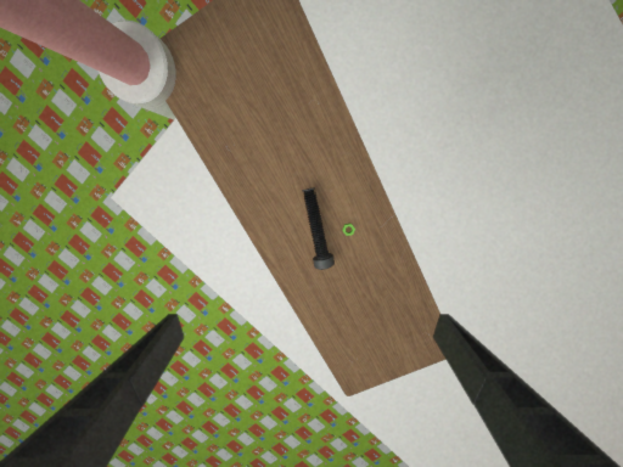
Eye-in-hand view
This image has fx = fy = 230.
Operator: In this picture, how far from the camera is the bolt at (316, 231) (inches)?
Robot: 12.8 inches.
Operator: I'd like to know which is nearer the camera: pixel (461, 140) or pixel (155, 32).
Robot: Pixel (461, 140).
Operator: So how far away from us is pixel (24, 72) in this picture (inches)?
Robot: 42.3 inches.
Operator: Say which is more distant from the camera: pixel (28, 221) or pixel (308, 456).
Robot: Pixel (308, 456).
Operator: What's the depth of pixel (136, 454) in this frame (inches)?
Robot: 65.1 inches.
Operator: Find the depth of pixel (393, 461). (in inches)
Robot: 62.6 inches.
